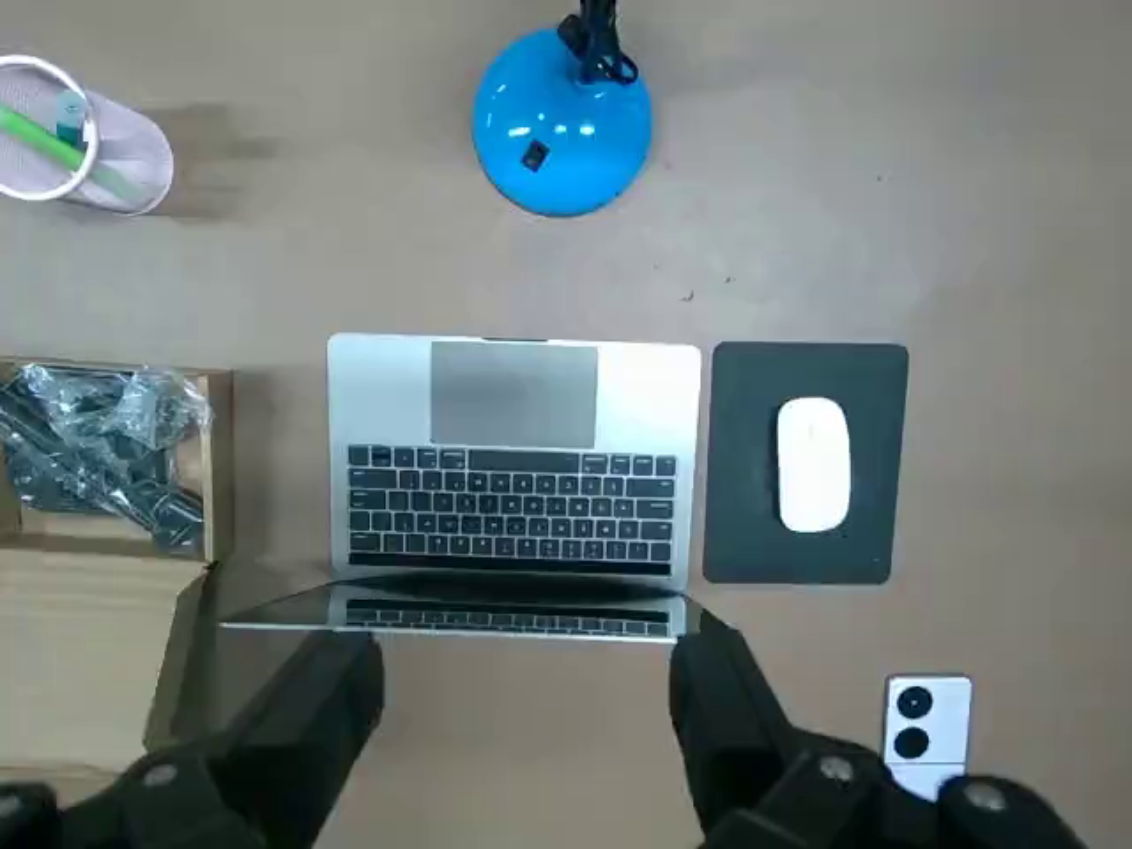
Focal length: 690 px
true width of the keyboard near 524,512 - 0.102 m
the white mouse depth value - 0.556 m
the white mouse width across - 0.057 m
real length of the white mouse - 0.112 m
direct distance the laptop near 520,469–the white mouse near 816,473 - 0.242 m
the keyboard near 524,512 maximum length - 0.275 m
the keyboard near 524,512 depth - 0.581 m
